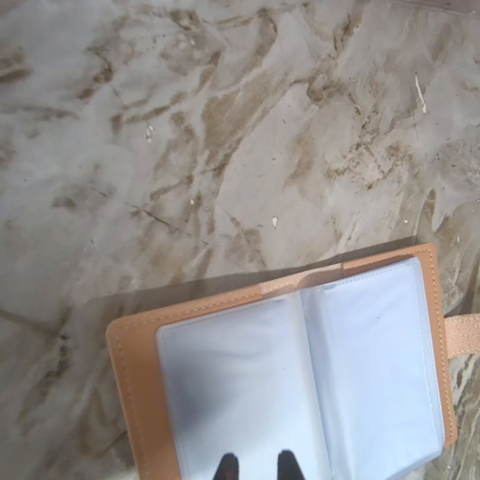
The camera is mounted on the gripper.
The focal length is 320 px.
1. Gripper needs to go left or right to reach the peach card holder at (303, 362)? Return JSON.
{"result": "right"}
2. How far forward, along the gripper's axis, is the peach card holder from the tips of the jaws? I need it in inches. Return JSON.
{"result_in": 1.9}
